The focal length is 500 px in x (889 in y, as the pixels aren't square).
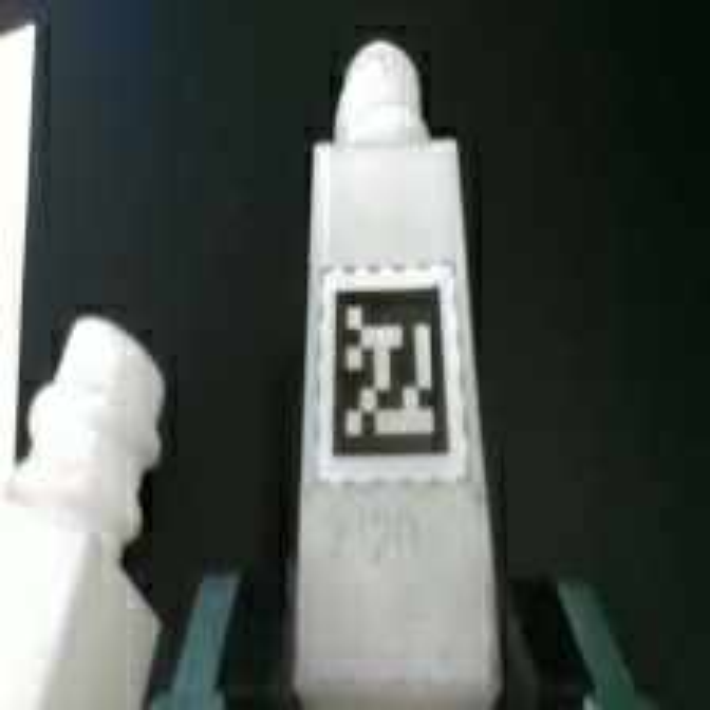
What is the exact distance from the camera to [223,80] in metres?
0.157

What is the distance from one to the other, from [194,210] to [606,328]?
11.0 cm

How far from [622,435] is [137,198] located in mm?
131

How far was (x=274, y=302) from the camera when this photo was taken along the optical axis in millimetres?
129

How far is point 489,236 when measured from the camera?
0.133 metres

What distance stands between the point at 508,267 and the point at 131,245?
0.333 feet

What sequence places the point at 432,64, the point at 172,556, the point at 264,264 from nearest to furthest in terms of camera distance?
the point at 172,556, the point at 264,264, the point at 432,64

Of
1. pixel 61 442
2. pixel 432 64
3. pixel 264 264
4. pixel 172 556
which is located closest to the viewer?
pixel 61 442

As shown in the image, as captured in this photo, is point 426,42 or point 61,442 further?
point 426,42

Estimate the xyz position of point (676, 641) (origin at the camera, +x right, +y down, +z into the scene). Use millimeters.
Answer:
(62, 32, 99)

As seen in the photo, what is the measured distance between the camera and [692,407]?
0.115 m

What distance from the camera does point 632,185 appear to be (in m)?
0.137

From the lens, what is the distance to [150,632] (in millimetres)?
94

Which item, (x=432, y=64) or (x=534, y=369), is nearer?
(x=534, y=369)

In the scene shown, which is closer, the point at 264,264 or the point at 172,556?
the point at 172,556

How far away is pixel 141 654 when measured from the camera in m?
0.092

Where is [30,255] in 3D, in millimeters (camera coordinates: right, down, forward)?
(-91, -15, 138)

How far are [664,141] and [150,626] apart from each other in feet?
0.484

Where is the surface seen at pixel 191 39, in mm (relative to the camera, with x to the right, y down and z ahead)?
(-55, -57, 164)

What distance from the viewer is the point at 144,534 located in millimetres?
111

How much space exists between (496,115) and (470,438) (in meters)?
0.093

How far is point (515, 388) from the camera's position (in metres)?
0.118

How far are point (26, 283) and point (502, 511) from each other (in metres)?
0.127
